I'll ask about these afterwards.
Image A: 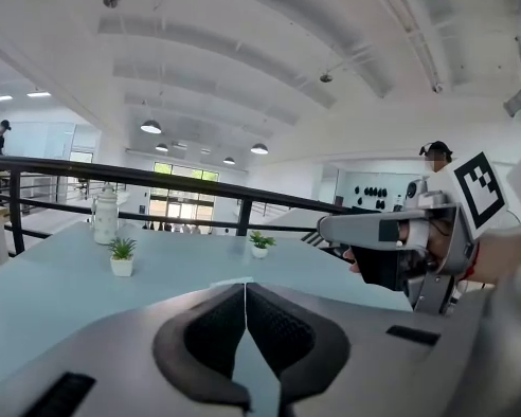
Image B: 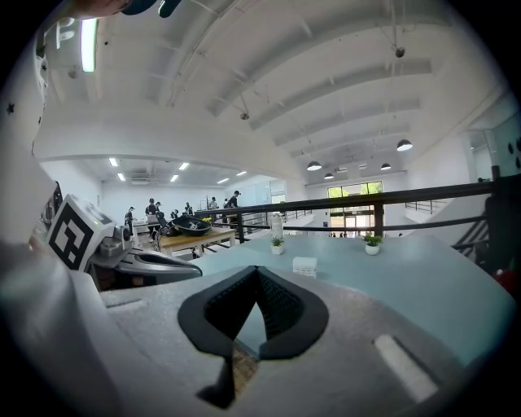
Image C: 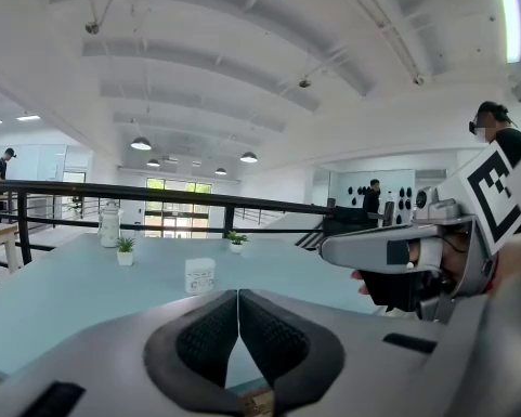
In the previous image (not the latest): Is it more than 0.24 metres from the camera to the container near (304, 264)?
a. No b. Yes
b
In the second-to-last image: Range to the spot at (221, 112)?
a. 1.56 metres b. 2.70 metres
b
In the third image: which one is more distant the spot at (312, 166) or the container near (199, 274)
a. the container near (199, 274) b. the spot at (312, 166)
b
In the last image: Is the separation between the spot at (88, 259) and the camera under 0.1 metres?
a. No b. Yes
a
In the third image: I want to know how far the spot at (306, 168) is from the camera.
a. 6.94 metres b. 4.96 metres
b
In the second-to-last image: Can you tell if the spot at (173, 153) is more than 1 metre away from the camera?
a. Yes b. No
a
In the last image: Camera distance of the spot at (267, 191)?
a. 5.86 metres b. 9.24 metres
a
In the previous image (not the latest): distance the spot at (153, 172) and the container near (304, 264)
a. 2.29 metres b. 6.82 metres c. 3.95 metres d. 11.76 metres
b
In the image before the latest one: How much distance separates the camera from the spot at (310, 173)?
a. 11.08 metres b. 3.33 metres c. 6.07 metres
c
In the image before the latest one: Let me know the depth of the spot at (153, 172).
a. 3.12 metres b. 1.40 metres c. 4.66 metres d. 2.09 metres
c
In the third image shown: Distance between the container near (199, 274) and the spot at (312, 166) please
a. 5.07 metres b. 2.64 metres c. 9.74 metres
a
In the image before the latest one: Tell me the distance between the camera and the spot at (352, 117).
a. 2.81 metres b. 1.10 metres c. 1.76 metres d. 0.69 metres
a
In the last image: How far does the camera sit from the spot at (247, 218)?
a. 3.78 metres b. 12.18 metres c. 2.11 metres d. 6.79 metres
d
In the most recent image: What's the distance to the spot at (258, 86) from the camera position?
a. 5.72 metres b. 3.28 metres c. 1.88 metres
b
